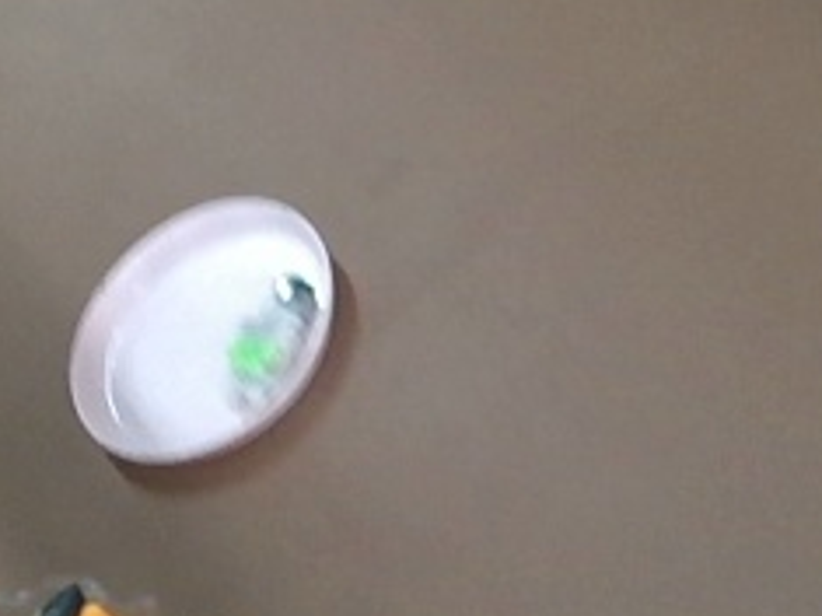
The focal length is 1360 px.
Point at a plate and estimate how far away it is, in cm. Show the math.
Pixel: (201, 334)
Endpoints: (97, 441), (310, 228)
Apparent span = sqrt((310 - 97)^2 + (441 - 228)^2) = 301 px
Physical span: about 18.0 cm
Distance = focal length * physical span / apparent span = 1360 * 18.0 / 301 = 81.3 cm
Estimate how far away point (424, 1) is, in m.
0.927
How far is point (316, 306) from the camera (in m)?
0.791
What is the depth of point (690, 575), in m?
0.616
